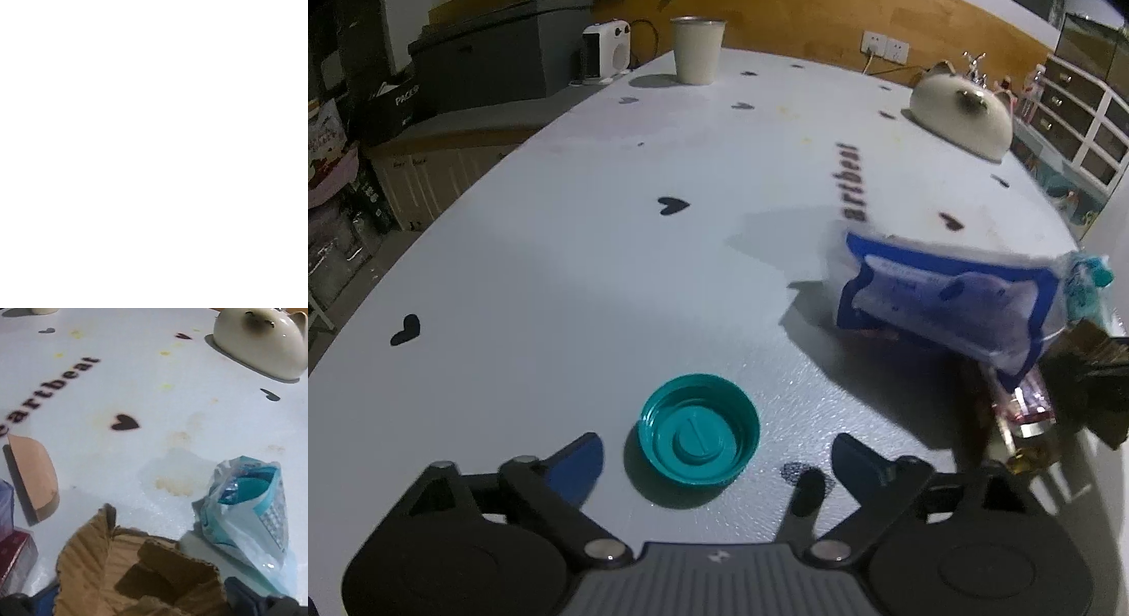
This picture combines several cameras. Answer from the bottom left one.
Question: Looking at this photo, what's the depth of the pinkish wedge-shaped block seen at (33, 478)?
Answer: 19.9 cm

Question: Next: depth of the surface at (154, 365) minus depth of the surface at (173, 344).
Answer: -7.3 cm

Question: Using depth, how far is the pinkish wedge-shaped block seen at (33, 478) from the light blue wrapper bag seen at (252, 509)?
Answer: 15.1 cm

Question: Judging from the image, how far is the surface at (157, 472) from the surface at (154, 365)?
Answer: 19.9 cm

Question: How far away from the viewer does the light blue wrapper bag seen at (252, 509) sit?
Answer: 14.9 cm

